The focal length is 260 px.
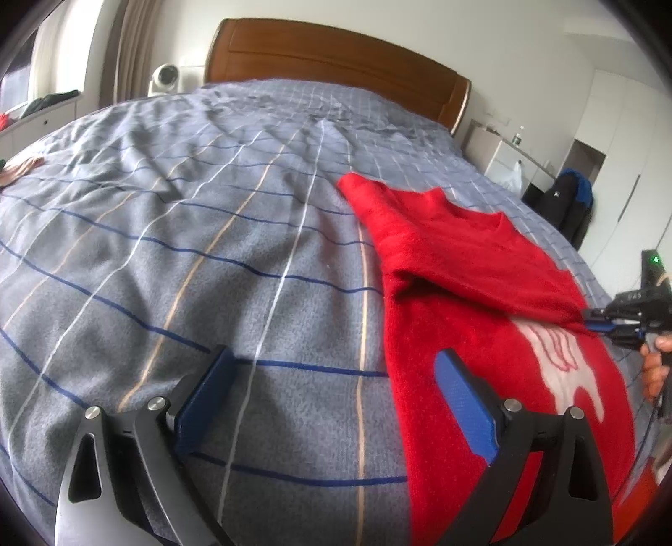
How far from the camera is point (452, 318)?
0.464 ft

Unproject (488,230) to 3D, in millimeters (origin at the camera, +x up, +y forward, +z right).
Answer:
(63, 291, 201)

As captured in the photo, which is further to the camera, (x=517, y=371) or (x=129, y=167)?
(x=129, y=167)

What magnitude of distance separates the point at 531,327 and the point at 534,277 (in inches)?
4.04

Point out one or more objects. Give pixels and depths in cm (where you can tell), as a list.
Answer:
- wooden headboard (336, 54)
- nightstand (495, 147): 125.0 cm
- white motif (562, 369)
- pinkish cloth (17, 170)
- grey checked blanket (188, 252): 12.7 cm
- dark bag (568, 201)

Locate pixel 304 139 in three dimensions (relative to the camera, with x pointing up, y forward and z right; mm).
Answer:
(233, 387, -48)

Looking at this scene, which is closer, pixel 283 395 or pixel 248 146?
pixel 283 395

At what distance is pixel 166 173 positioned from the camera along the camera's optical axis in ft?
0.65

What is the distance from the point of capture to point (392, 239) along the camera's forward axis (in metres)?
0.16

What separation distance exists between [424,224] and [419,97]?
1.63 m

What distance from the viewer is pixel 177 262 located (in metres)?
0.12

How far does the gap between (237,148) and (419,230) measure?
24.1 centimetres

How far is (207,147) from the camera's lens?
26.4 centimetres

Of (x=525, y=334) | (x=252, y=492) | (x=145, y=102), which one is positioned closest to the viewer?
(x=252, y=492)

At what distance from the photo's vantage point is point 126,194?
153mm

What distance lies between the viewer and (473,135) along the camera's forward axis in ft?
4.87

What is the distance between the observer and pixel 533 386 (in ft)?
0.36

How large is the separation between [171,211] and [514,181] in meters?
1.83
